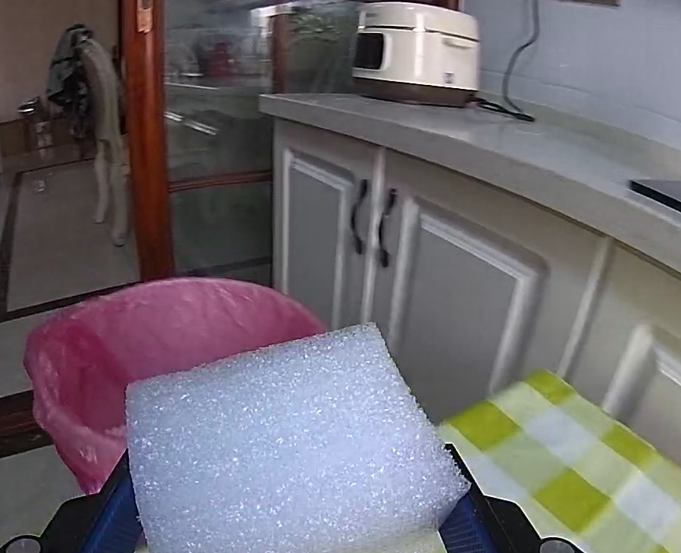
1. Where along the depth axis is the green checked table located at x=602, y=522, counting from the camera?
302 mm
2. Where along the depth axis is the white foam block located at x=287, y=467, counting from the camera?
88 mm
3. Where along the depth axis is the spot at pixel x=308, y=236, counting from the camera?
968 mm
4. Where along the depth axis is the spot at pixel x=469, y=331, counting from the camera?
638 mm
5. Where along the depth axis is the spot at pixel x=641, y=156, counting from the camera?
816 mm
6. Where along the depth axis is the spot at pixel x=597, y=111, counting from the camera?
924 mm
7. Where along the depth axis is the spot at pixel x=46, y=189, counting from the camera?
3150 mm
